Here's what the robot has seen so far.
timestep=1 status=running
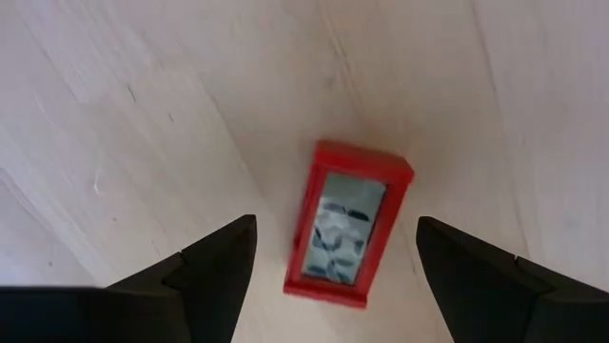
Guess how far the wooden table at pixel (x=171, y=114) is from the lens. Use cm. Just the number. 11.6
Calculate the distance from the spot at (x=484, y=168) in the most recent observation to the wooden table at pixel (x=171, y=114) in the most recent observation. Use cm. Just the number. 12.2
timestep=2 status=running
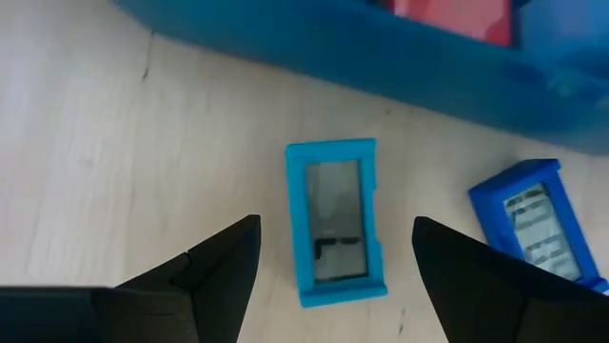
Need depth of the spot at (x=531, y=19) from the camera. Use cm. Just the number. 11.6
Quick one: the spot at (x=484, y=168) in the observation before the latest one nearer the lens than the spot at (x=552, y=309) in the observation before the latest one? No.
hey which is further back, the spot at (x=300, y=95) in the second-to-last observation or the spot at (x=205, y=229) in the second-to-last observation spot at (x=205, y=229) in the second-to-last observation
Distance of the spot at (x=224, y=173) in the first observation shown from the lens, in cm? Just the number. 12.4
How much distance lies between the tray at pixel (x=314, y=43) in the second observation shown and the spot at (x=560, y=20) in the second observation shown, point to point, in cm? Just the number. 8.7
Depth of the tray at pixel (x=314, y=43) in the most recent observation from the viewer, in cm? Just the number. 9.5
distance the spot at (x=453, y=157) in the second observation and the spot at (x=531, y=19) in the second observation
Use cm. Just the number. 5.9
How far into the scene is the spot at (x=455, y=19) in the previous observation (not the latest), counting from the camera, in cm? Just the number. 10.2
